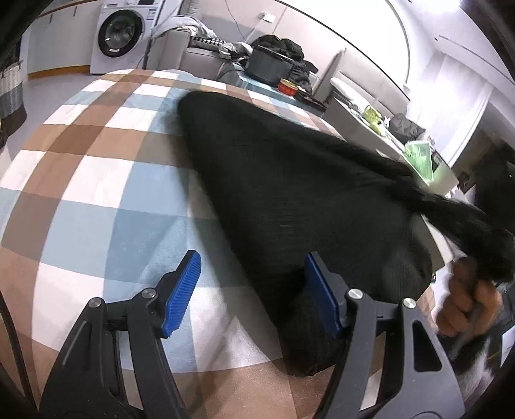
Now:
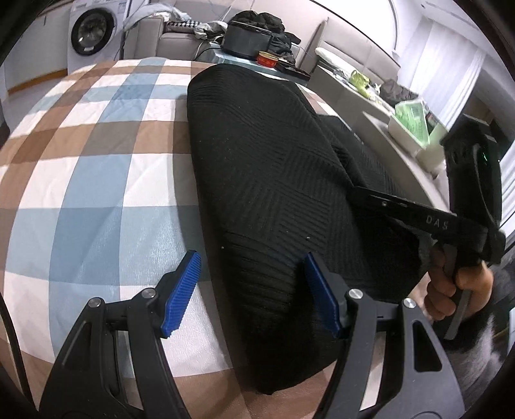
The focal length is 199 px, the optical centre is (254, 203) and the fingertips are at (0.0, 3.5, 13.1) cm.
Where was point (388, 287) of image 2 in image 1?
[395, 292]
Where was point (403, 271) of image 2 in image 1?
[412, 277]
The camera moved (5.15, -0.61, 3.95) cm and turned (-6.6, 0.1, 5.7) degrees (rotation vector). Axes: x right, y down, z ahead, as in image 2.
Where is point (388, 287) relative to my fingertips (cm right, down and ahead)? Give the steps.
Same point in image 1: (395, 292)
Lens distortion: too large to triangulate
Depth ≈ 16.3 cm
Right of the camera ≈ 14.4 cm
Down from the camera ≈ 9.1 cm
Offset = (right, down, depth) - fingertips = (14.4, 9.1, 16.3) - (0.0, 3.5, 13.1) = (14.4, 5.6, 3.2) cm
Would the fingertips close on that exact spot? no
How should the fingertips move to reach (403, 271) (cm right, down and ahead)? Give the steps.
Same point in image 1: (412, 277)
Lens distortion: too large to triangulate
Depth ≈ 17.3 cm
Right of the camera ≈ 17.4 cm
Down from the camera ≈ 8.0 cm
Offset = (right, down, depth) - fingertips = (17.4, 8.0, 17.3) - (0.0, 3.5, 13.1) = (17.4, 4.5, 4.2) cm
Would the fingertips close on that exact spot? no
